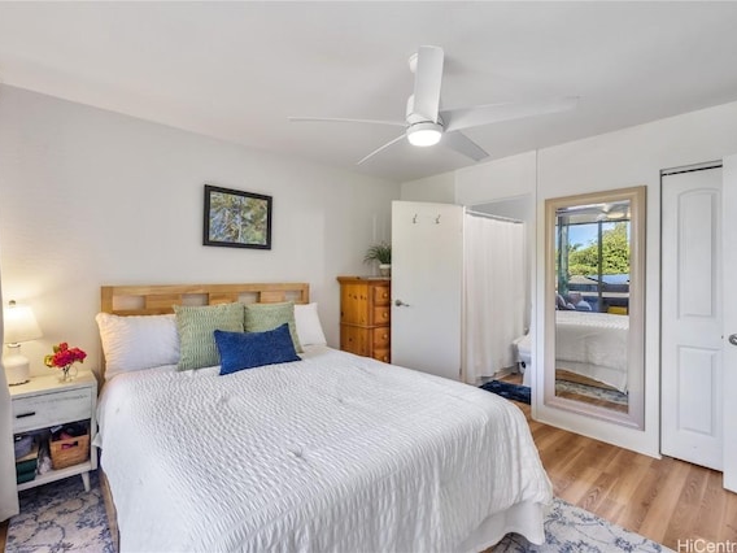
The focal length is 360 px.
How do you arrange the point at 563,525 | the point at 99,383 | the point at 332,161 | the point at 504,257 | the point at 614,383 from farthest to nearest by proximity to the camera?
the point at 504,257 → the point at 332,161 → the point at 614,383 → the point at 99,383 → the point at 563,525

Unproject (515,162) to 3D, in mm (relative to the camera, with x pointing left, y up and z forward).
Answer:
(-1397, 1078, 3427)

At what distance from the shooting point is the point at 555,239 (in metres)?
3.17

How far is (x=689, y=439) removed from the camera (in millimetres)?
2535

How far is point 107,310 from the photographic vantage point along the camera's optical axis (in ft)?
8.16

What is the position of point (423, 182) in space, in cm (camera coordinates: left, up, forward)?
(-66, 112, 430)

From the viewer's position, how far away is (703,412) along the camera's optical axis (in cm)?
249

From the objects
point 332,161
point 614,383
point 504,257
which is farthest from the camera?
point 504,257

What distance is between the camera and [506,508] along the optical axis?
1.67 meters

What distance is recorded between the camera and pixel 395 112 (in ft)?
8.01

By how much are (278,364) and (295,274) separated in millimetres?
1254

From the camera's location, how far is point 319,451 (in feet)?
4.27

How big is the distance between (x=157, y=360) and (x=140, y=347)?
5.2 inches

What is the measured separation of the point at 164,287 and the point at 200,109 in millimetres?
1300

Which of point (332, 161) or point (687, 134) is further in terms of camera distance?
point (332, 161)

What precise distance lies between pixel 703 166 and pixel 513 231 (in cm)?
215

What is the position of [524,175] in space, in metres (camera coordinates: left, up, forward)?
(-1.45, 0.94, 3.36)

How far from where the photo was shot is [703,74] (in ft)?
6.60

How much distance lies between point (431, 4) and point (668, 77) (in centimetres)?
154

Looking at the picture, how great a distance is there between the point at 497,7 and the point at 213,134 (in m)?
2.30

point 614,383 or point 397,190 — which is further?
point 397,190

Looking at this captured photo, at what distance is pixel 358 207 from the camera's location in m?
4.06

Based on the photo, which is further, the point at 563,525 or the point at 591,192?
the point at 591,192
